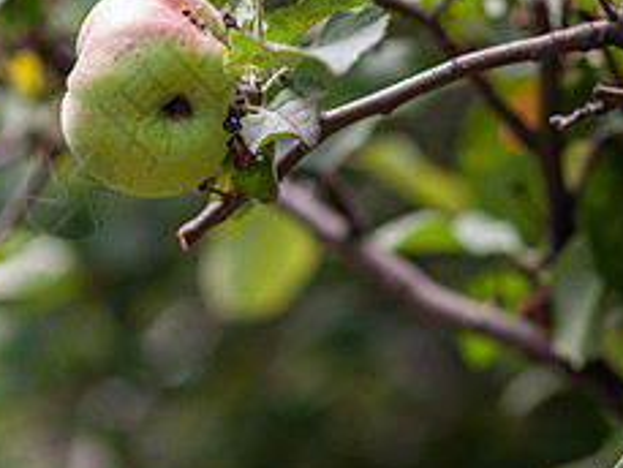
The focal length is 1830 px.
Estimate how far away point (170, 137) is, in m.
0.494
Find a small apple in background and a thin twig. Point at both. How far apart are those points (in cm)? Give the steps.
Small apple in background: at (150, 91), depth ≈ 49.6 cm
Thin twig: at (417, 91), depth ≈ 48.0 cm
Offset across the image ≈ 7.0 cm
Depth offset = 49.6 − 48.0 = 1.6 cm
Straight-line distance = √(offset across the image² + depth offset²) = √(7.0² + 1.6²) = 7.2 cm
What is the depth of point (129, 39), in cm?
49.5
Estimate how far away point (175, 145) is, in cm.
49.4
